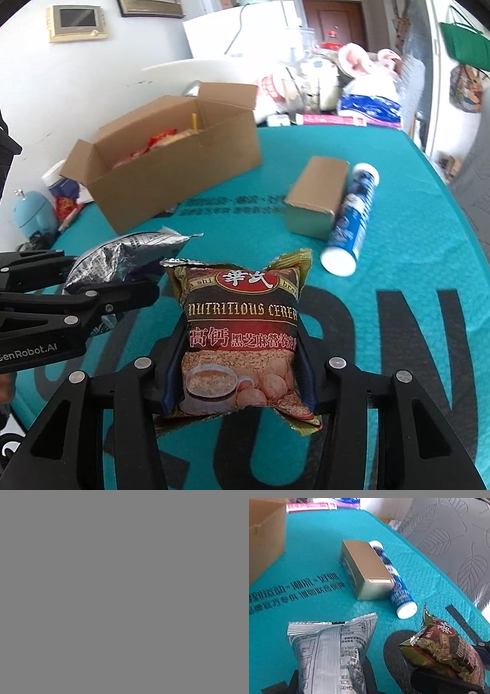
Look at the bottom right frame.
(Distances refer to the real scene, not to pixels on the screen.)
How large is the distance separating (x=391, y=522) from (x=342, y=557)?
1.753m

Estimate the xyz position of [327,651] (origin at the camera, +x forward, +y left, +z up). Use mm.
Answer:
(93, 22, -29)

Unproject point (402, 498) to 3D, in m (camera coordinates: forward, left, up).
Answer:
(2.136, -0.461, 1.221)

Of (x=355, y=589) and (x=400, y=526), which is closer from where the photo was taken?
(x=355, y=589)

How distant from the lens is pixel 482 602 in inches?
18.86

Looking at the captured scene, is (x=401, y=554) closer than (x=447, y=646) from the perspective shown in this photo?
No

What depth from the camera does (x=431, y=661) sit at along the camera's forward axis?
0.384ft

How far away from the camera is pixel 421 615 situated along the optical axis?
26.8 centimetres

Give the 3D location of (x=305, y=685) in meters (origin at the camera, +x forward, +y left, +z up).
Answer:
(0.079, 0.030, -0.043)

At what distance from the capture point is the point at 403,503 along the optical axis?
2.160m

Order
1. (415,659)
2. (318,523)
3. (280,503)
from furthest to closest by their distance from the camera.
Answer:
(318,523) → (280,503) → (415,659)

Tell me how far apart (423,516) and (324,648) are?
24.43 inches

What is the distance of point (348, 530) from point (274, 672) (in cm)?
33.2

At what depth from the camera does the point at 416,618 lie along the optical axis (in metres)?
0.260

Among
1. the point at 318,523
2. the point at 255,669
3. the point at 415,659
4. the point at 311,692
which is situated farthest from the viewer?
the point at 318,523

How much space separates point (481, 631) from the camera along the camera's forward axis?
0.949 feet

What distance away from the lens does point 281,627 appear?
0.607 ft

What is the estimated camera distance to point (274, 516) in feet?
0.666

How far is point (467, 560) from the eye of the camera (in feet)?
1.677

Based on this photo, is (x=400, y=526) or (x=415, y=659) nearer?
(x=415, y=659)

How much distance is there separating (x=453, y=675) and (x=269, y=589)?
225 millimetres

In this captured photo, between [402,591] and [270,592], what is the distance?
17.1 centimetres

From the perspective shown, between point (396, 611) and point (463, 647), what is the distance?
12.4cm
